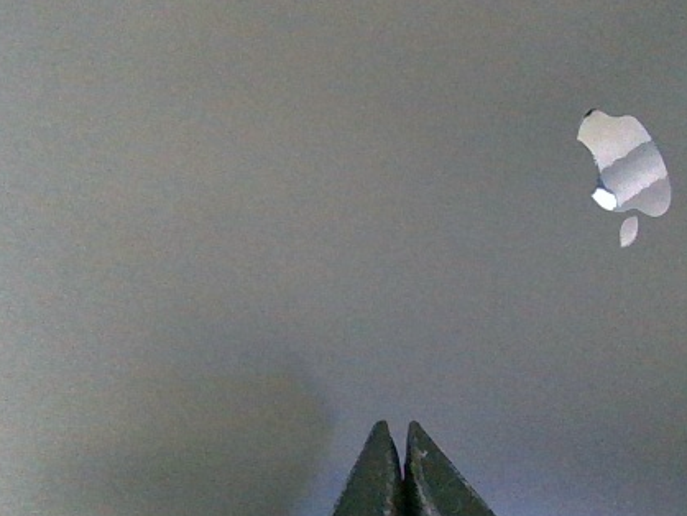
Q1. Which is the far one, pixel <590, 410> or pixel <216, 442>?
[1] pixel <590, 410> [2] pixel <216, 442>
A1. 1

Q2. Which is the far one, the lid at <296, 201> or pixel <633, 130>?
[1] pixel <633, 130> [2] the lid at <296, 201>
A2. 1

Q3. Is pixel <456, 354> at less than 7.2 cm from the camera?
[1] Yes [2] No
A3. 2

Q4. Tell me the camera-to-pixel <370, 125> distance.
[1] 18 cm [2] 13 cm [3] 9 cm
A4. 2

